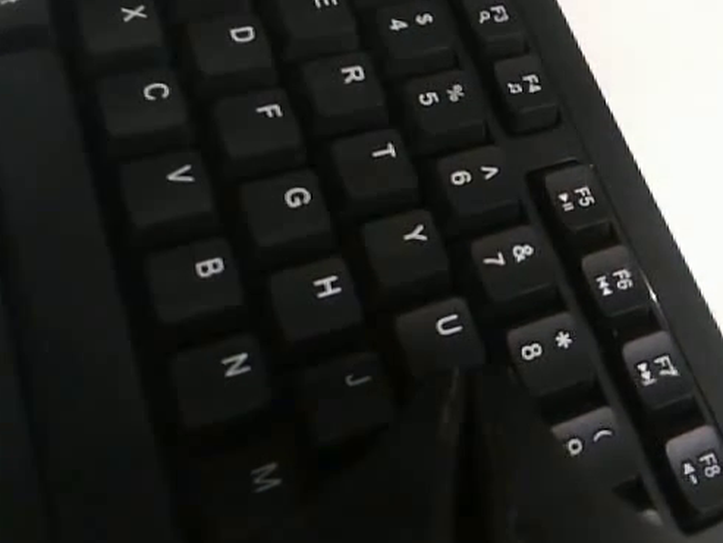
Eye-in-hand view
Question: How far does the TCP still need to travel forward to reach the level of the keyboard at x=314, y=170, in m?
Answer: 0.04m

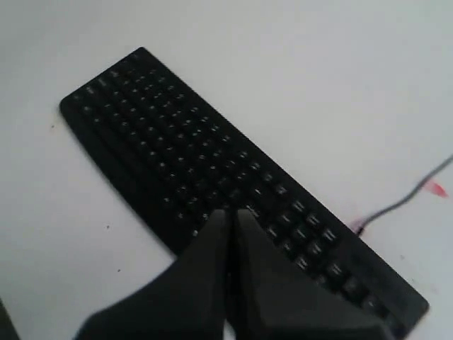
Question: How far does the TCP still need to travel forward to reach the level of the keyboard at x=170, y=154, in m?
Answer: 0.27m

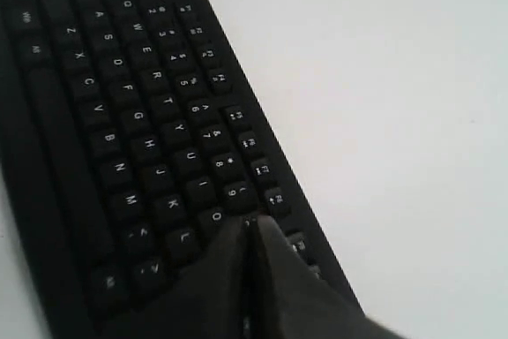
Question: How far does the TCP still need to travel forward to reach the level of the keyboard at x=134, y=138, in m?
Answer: 0.13m

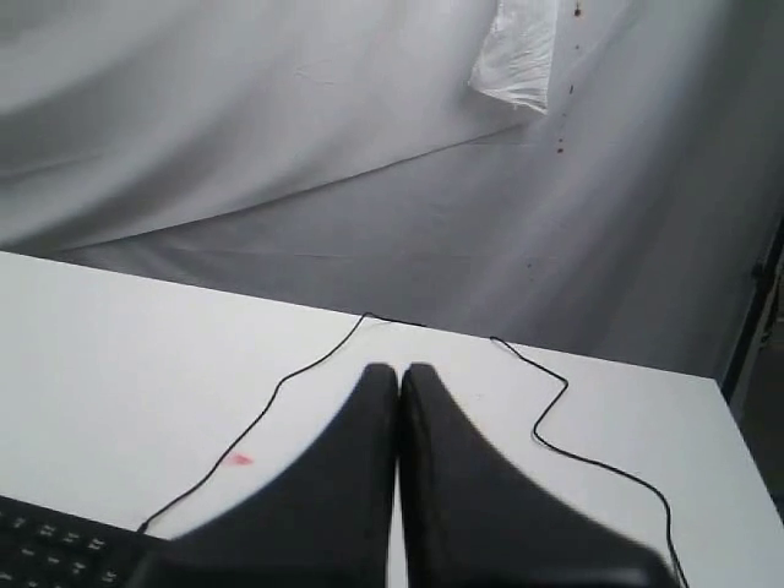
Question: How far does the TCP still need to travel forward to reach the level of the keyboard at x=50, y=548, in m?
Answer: 0.22m

